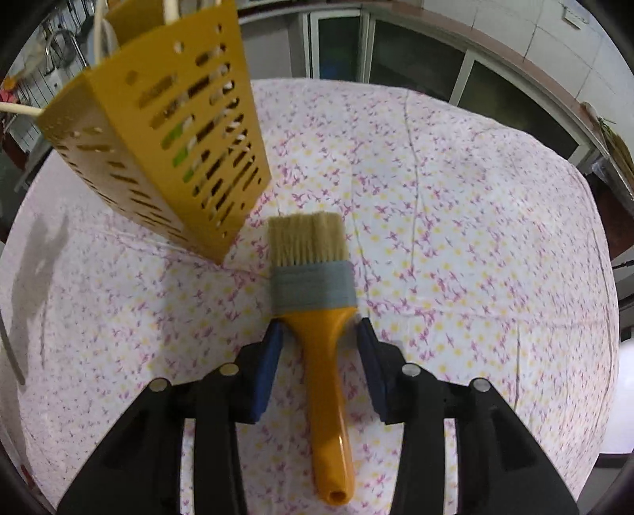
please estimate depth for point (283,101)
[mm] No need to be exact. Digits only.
204

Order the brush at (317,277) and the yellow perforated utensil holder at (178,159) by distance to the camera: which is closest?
yellow perforated utensil holder

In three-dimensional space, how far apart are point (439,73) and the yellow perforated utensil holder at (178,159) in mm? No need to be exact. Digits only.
1059

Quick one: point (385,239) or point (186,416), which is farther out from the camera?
point (385,239)

